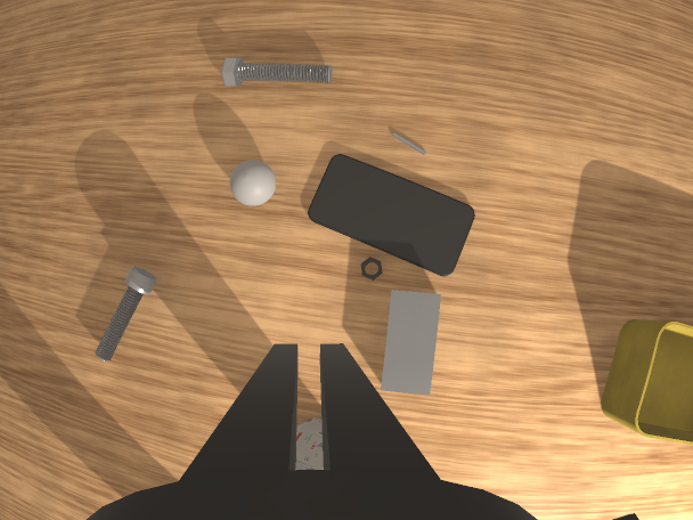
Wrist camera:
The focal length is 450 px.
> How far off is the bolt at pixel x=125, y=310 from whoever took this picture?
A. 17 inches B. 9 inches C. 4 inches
A
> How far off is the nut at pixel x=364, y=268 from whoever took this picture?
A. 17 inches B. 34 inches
A
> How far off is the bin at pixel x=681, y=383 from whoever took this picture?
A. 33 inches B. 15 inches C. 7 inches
B
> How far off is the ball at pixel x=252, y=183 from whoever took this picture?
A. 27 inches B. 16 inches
B
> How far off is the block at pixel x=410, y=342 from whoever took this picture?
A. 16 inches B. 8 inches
A
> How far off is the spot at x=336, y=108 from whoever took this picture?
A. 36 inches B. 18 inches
B
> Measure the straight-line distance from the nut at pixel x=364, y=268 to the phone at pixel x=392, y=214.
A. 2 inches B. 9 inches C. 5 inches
A
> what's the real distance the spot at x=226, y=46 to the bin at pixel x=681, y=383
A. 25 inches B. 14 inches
A
